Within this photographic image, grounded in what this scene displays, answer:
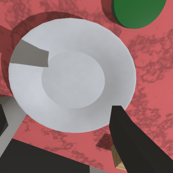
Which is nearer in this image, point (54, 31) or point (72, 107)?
point (54, 31)

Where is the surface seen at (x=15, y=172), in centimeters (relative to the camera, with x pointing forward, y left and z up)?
(45.4, 28.0, -33.8)

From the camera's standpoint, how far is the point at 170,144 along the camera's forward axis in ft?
0.76

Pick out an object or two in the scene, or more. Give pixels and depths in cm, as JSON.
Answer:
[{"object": "plate", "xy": [71, 75], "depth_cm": 15.6}, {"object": "cap", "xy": [136, 12], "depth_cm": 11.7}]

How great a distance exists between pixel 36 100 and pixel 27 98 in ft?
0.04

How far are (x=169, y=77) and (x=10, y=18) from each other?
209 mm

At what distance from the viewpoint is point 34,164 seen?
1.679 feet

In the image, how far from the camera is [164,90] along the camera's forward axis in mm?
176

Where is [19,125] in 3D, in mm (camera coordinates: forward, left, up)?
(166, 97, -56)

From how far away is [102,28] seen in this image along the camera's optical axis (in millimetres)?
116

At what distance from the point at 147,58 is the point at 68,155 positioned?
0.23m

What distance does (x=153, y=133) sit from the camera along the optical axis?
0.711 ft

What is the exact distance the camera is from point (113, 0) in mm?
116

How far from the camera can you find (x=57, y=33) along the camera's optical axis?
12.1 cm

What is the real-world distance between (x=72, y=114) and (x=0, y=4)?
6.27 inches

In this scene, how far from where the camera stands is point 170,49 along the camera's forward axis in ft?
0.49

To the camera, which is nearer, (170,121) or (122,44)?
(122,44)
